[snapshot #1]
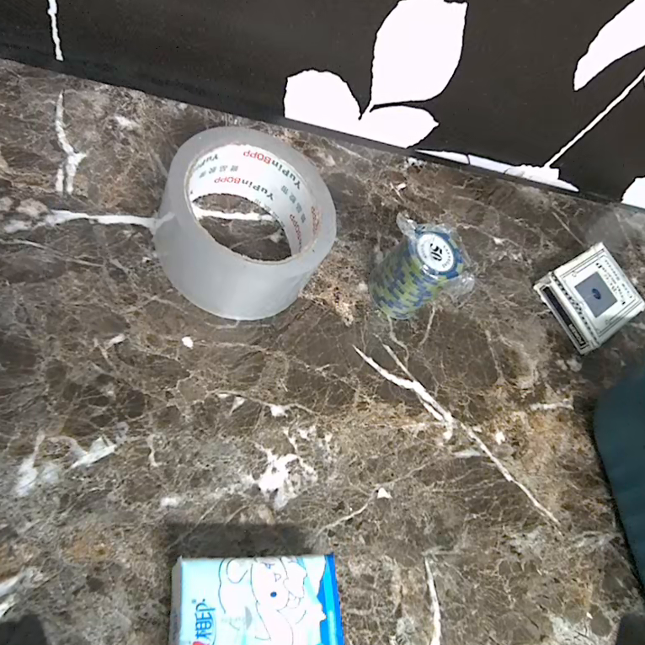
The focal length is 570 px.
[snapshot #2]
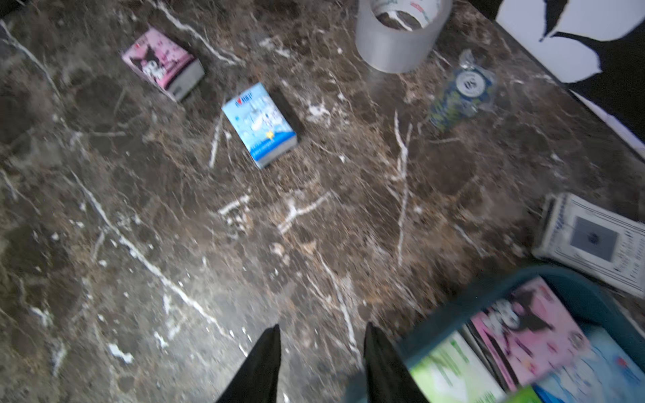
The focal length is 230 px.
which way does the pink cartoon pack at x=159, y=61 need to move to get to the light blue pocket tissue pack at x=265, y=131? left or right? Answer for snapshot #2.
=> right
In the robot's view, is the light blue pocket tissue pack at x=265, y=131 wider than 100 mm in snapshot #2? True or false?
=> false
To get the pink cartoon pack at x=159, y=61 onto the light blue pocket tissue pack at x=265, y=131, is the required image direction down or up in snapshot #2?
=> down
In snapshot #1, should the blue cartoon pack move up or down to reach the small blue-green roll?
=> up
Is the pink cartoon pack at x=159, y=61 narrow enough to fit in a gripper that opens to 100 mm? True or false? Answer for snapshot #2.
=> true
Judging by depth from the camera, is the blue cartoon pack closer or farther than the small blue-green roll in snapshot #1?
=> closer
